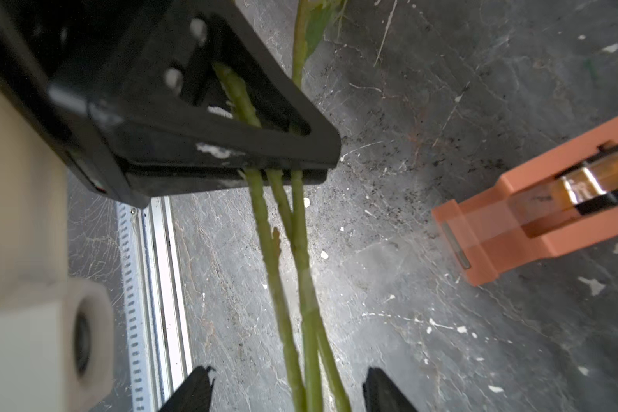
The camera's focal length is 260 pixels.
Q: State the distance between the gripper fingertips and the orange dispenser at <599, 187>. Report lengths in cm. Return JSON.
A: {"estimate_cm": 15.0}
